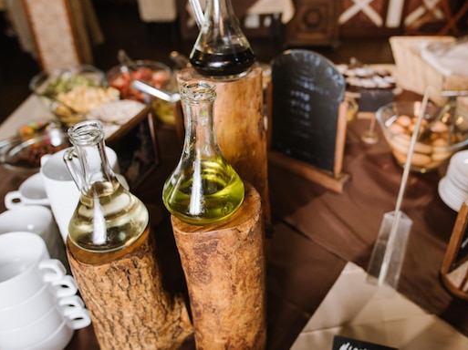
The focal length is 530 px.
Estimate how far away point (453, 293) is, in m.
0.87
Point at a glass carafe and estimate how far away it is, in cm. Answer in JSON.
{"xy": [202, 166], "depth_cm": 68.2}
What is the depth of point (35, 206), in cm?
88.2
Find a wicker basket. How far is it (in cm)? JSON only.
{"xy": [436, 80], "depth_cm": 143.2}
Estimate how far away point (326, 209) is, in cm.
104.1
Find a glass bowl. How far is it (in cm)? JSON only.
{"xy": [429, 136], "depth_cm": 110.5}
